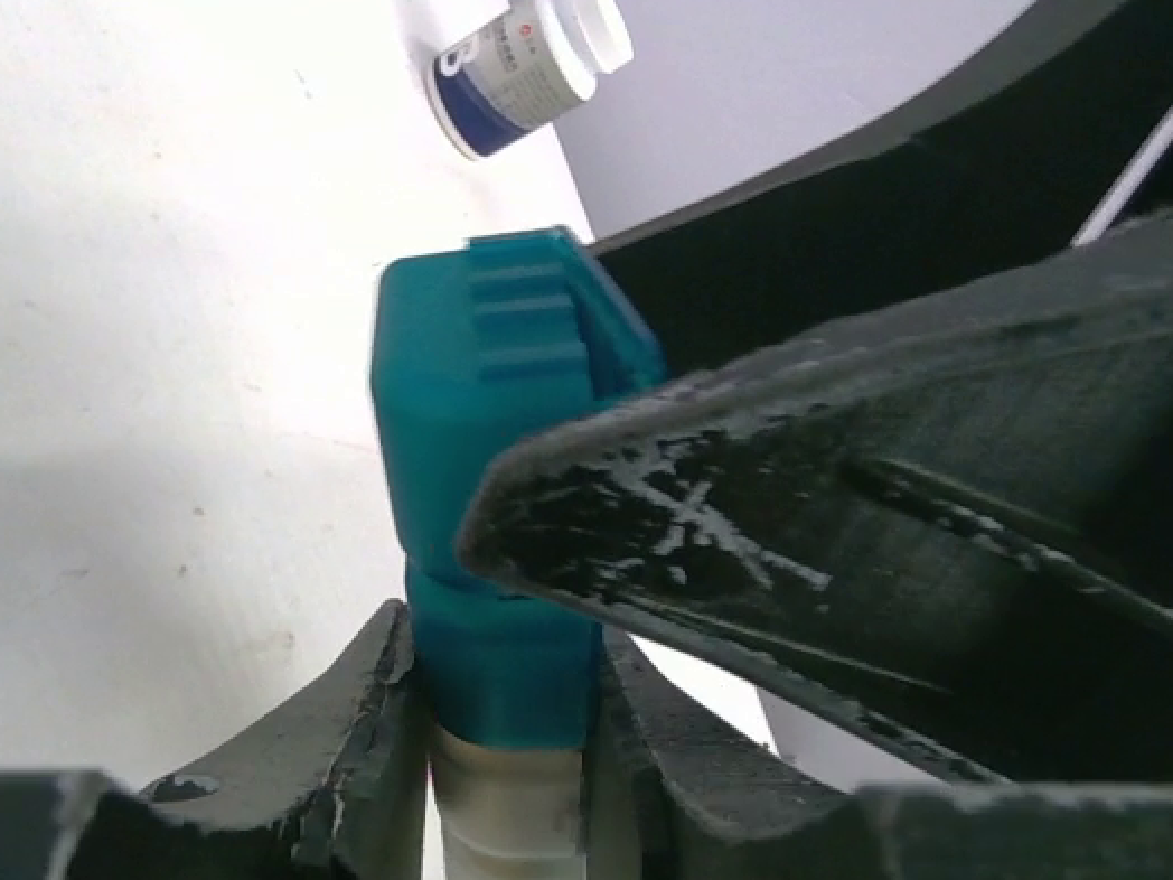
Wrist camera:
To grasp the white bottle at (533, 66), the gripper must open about 5 cm.
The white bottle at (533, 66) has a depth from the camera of 38 cm.
